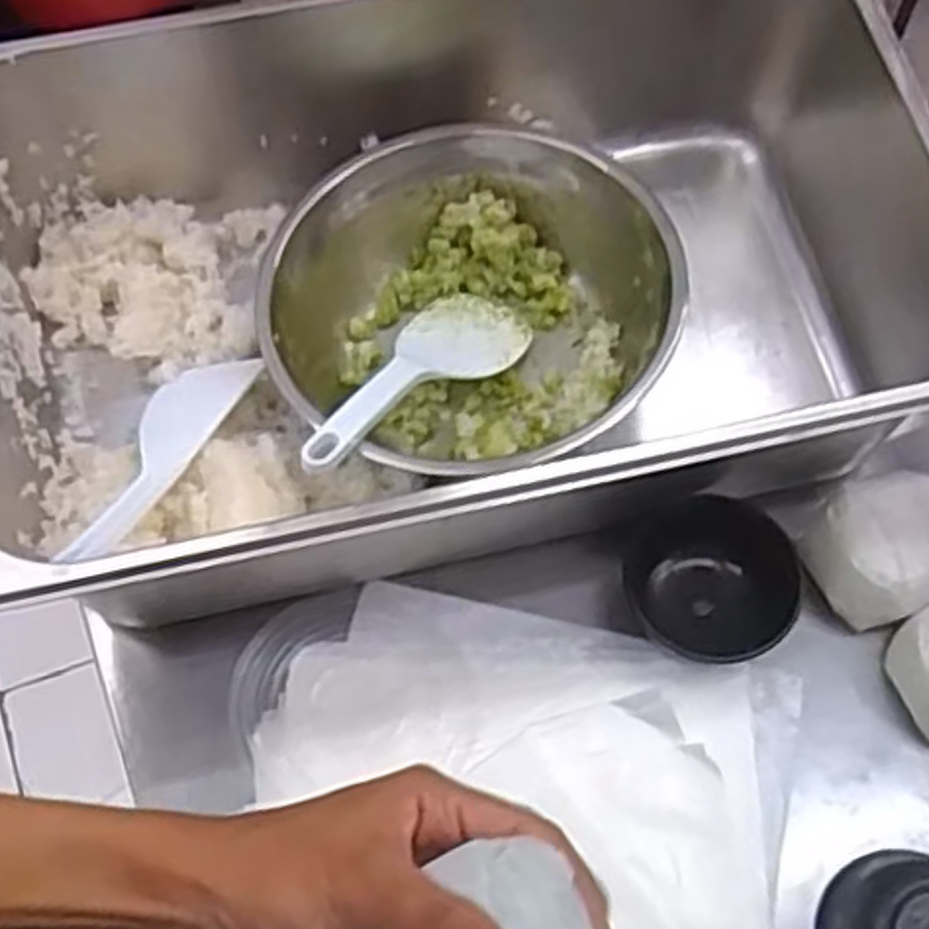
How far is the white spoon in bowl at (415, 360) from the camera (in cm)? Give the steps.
Opposite edges: (300, 457), (530, 328)
Real size ~ 14.7 cm
Size in the image = sqrt((530 - 300)**2 + (457 - 328)**2) = 264 px
Focal length ~ 1100 px
Distance from the camera = focal length * real size / size in the image = 1100 * 14.7 / 264 = 61.2 cm
